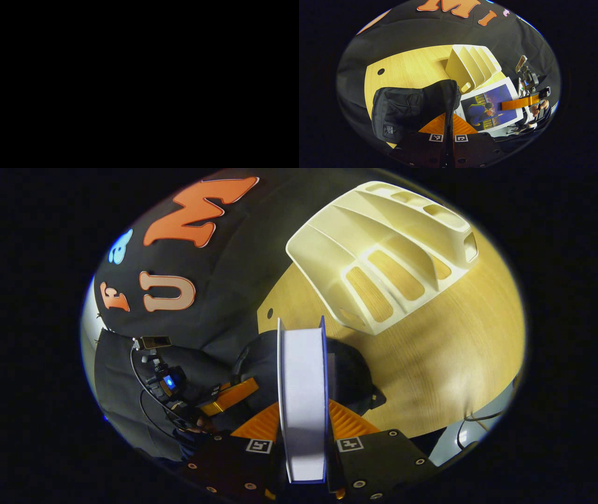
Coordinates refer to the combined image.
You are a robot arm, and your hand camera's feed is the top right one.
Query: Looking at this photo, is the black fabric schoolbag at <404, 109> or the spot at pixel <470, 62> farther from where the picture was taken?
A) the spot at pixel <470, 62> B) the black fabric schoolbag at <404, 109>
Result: A
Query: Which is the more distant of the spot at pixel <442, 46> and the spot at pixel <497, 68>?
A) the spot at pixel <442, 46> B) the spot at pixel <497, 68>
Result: A
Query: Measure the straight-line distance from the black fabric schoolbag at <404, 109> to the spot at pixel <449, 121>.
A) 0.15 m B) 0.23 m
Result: B
